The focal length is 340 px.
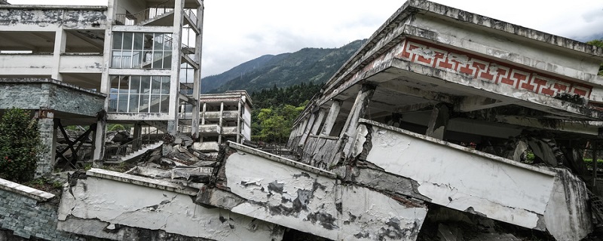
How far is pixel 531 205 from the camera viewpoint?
5.80 metres

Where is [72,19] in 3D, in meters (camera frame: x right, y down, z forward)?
(-10.39, -4.61, 15.43)

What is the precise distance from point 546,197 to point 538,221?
0.43 meters

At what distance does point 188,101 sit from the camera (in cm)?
1903

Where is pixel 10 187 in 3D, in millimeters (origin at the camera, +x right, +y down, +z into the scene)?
(-5492, 1258, 6402)

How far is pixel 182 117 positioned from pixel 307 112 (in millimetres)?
8283

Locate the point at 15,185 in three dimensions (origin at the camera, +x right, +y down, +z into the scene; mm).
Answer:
(-5491, 1252, 6520)

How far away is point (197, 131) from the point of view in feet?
68.5

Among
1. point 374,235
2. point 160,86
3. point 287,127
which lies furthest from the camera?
point 287,127

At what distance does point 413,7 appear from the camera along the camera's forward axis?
5566mm

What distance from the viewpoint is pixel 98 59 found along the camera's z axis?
15.7 m

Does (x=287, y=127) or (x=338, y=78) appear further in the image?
(x=287, y=127)

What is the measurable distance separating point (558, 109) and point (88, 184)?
26.7 feet

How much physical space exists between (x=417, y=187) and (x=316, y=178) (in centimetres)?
170

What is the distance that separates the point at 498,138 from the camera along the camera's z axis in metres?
11.3

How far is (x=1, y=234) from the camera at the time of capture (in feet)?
21.0

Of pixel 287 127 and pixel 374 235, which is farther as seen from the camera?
pixel 287 127

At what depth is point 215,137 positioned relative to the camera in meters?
42.2

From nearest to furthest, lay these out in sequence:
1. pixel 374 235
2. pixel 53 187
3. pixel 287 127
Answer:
pixel 374 235 < pixel 53 187 < pixel 287 127

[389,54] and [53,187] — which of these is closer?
[389,54]

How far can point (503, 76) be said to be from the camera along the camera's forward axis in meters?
5.91

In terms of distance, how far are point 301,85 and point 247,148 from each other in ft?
154

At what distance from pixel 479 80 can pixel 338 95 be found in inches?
161
